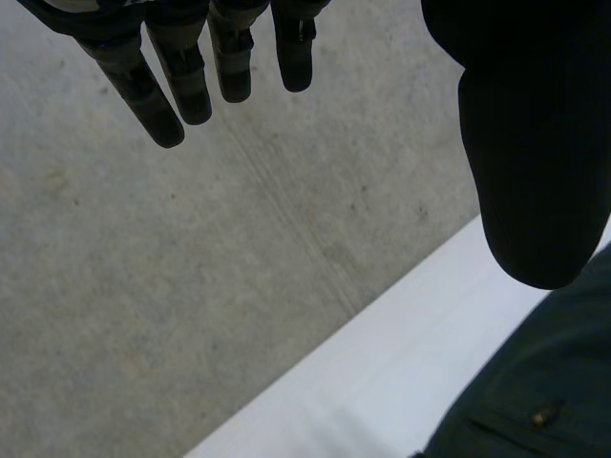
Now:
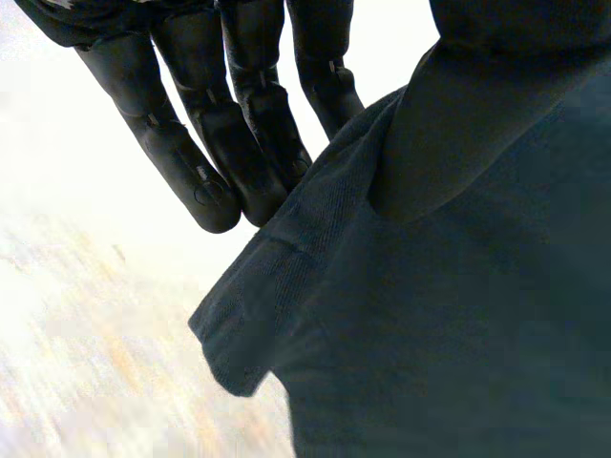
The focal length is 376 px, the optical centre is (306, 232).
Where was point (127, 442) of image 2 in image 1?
out of view
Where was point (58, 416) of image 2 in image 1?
out of view
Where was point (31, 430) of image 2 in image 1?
out of view
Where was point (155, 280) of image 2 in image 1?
out of view
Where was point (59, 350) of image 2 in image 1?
out of view
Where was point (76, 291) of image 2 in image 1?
out of view
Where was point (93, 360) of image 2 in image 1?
out of view
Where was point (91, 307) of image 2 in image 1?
out of view
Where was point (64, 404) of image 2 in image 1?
out of view
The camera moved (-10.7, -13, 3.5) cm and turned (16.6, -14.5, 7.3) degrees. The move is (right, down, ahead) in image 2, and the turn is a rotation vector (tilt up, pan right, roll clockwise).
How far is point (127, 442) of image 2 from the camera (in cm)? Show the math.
In image 1: out of view, so can't triangulate
Depth by eye ~ 63.3 cm
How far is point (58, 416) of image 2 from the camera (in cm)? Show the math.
In image 1: out of view, so can't triangulate
Depth by eye ~ 63.5 cm
